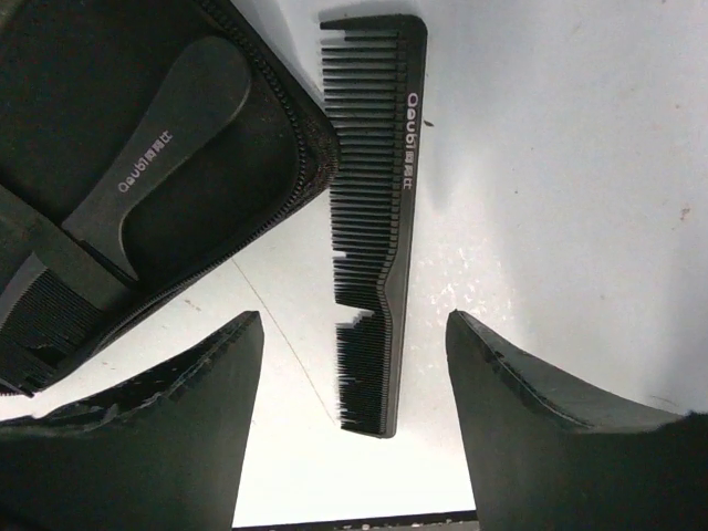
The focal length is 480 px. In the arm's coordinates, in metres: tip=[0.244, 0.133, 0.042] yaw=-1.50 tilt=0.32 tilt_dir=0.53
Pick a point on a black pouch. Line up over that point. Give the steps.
Black pouch: at (37, 254)
Where the gripper would land: (366, 266)
Gap right in the image ≈ -0.123 m
Gap up in the image ≈ 0.003 m
Image right, in the arm's axes = (cos(yaw), sin(yaw)) = (cos(-1.50), sin(-1.50)) = (0.071, -0.997)
Image up, in the arm's axes = (-sin(yaw), cos(yaw)) = (0.997, 0.071)
Move = gap right * image right + gap up * image up = -0.123 * (0.071, -0.997) + 0.003 * (0.997, 0.071) = (-0.006, 0.123) m
Goal = tip + move = (0.244, 0.133) + (-0.006, 0.123) = (0.238, 0.256) m
Distance to move = sqrt((-0.006)^2 + 0.123^2) = 0.123 m
Lined up before moving (within 0.02 m)? 0.123 >= 0.02, so no
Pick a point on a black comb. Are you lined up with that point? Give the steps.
Black comb: at (376, 55)
Where the gripper would land: (366, 266)
Gap right in the image ≈ 0.002 m
Gap up in the image ≈ 0.073 m
Image right, in the arm's axes = (cos(yaw), sin(yaw)) = (cos(-1.50), sin(-1.50)) = (0.071, -0.997)
Image up, in the arm's axes = (-sin(yaw), cos(yaw)) = (0.997, 0.071)
Move = gap right * image right + gap up * image up = 0.002 * (0.071, -0.997) + 0.073 * (0.997, 0.071) = (0.073, 0.003) m
Goal = tip + move = (0.244, 0.133) + (0.073, 0.003) = (0.317, 0.136) m
Distance to move = sqrt(0.073^2 + 0.003^2) = 0.073 m
Lined up (within 0.02 m)? 0.073 >= 0.02, so no
